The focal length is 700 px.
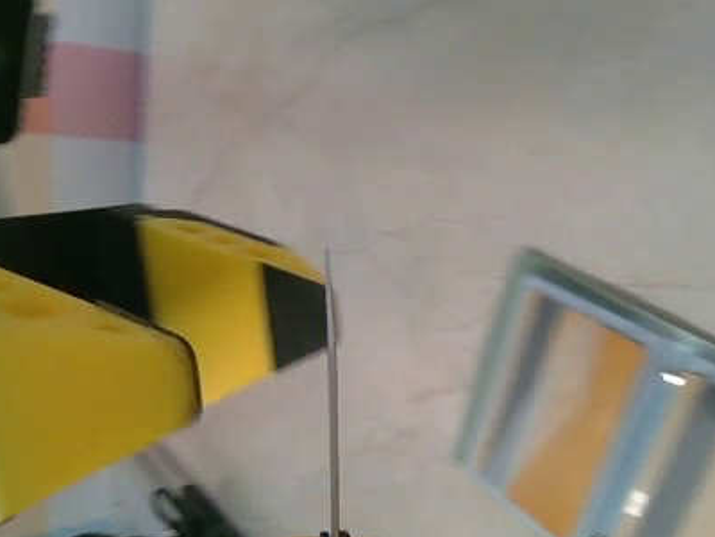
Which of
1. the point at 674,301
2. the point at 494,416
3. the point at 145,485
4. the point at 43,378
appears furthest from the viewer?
the point at 145,485

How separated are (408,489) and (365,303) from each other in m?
0.10

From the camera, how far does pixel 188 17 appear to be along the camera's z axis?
22.65 inches

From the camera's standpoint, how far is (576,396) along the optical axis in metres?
0.27

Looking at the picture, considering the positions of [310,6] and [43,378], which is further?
[310,6]

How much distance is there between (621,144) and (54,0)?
58.4 centimetres

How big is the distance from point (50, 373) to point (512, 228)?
22.6 centimetres

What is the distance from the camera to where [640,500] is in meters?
0.24

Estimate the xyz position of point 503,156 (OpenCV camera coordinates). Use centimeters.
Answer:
(6.2, -4.7, 30.6)

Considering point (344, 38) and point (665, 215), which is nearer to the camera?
point (665, 215)

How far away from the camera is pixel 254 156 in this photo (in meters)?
0.49

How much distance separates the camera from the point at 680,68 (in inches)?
9.52

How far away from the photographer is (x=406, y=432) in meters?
0.36

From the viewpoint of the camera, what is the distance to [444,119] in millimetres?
335

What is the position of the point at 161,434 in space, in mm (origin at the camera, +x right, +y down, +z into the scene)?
(-33, 28, 117)

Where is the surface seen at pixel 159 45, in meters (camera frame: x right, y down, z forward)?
(-0.176, -0.198, 0.631)

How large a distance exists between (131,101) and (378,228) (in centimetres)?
43.7

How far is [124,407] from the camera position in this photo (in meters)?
0.11

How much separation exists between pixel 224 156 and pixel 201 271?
1.187ft

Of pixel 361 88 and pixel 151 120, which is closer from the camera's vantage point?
pixel 361 88

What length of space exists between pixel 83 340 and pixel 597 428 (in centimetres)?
20.4

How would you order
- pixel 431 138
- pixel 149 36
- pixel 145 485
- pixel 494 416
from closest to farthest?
pixel 494 416, pixel 431 138, pixel 149 36, pixel 145 485

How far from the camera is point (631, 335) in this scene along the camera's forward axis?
25.3 cm
